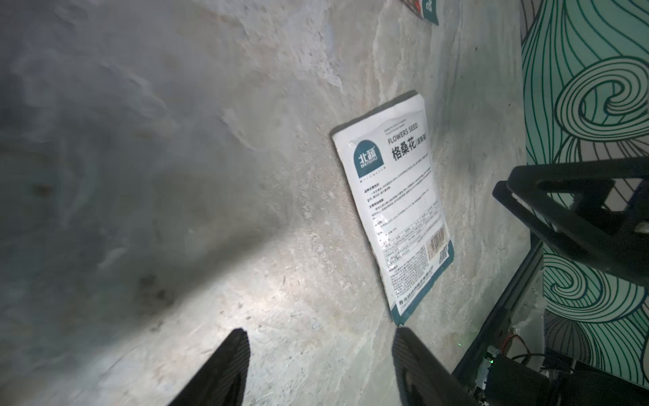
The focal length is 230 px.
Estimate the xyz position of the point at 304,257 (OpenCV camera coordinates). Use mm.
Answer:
(-11, 32, 154)

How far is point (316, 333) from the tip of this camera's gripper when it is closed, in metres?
0.077

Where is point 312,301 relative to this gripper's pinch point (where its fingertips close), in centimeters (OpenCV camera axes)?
(-0.6, 1.2, 6.5)

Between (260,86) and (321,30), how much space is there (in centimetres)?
6.0

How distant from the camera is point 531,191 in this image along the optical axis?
0.158 meters

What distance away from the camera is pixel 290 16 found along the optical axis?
13.9 centimetres

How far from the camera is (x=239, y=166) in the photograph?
0.128m

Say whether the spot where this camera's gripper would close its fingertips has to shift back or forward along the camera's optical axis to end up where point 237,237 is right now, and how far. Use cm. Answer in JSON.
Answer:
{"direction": "forward", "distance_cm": 3.4}

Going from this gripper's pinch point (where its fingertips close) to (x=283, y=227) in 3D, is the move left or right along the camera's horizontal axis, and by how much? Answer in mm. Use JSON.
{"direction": "left", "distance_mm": 24}

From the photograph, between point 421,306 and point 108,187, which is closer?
point 108,187

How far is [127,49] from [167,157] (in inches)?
1.76

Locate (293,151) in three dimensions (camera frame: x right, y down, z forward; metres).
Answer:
(-0.017, -0.033, 0.145)

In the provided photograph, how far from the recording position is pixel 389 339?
211 millimetres

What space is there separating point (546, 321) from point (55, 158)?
0.804 m

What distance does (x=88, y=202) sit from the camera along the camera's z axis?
0.095 m

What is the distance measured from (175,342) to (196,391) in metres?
0.069

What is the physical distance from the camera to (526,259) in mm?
433

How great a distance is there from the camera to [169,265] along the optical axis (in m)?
0.112

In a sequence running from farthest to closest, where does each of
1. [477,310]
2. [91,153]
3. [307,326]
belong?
[477,310] > [307,326] > [91,153]

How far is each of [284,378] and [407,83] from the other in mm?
239

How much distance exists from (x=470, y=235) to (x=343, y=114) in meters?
0.237

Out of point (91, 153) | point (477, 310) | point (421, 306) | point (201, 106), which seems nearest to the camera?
point (91, 153)

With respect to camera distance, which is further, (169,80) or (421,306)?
(421,306)

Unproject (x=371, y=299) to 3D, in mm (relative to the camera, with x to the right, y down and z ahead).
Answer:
(44, 74, 194)

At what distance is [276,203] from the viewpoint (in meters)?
0.141

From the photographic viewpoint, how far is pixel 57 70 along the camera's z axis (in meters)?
0.089

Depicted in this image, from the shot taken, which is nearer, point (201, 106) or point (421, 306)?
point (201, 106)
